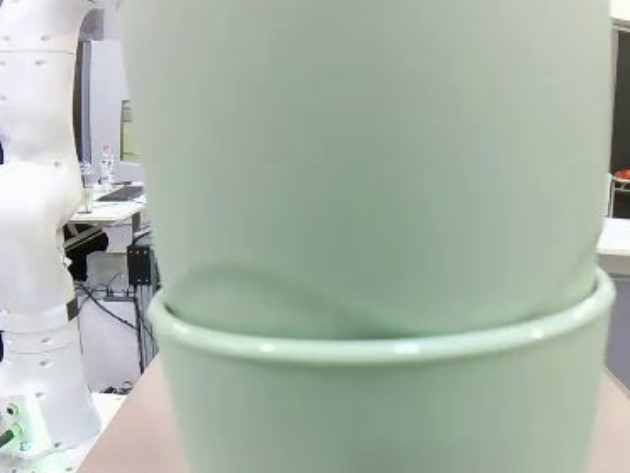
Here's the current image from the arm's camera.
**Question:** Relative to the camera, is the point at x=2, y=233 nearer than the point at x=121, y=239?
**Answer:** Yes

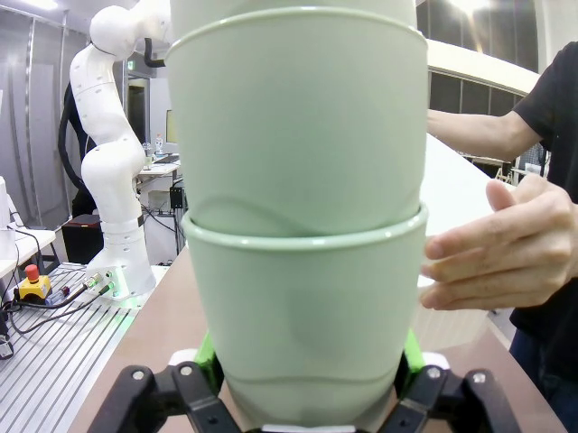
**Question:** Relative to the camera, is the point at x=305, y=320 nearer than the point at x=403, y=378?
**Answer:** Yes

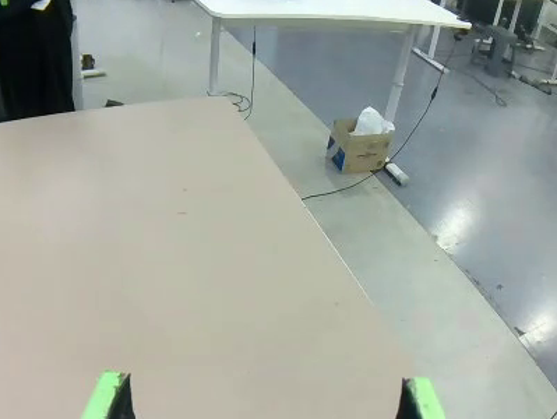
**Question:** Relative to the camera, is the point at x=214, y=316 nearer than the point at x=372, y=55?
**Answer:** Yes

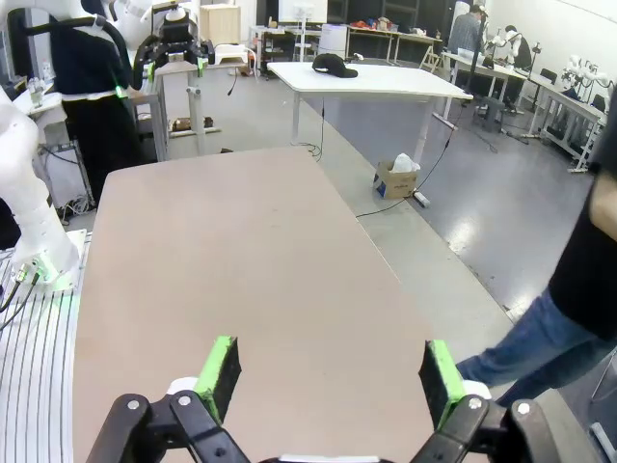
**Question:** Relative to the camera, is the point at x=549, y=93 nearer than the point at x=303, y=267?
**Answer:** No

